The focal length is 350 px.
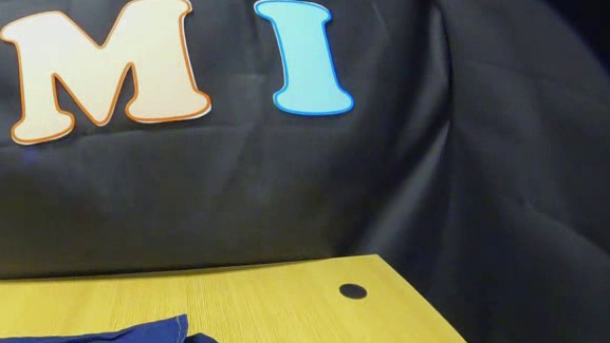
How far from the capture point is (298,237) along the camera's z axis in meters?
0.70

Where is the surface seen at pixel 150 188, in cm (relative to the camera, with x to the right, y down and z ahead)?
(-26.1, 2.8, 53.7)

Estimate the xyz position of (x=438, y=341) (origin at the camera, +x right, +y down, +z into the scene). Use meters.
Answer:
(0.264, 0.289, 0.494)

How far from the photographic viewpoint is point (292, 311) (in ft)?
1.76

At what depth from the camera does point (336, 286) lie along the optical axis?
2.105 feet

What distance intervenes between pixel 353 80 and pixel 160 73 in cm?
36.8

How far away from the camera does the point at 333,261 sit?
0.75m

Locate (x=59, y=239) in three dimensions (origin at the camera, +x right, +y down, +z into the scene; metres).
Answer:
(-0.430, 0.121, 0.474)

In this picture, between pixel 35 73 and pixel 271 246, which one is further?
pixel 271 246

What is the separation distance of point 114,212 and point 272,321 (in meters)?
0.35

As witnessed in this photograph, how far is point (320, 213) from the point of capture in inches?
27.83

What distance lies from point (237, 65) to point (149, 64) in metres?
0.15

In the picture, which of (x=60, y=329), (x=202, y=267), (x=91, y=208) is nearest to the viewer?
(x=60, y=329)

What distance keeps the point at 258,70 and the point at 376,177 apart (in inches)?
13.91

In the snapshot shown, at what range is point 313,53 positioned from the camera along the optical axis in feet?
2.05

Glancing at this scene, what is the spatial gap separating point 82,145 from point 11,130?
0.13 meters

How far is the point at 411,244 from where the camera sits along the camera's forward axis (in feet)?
2.73

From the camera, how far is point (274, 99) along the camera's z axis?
23.79 inches

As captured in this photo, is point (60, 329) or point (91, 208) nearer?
point (60, 329)

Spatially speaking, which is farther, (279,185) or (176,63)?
(279,185)

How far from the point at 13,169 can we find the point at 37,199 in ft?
0.26

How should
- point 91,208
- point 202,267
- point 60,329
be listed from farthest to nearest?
point 202,267
point 91,208
point 60,329

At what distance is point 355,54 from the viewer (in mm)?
668
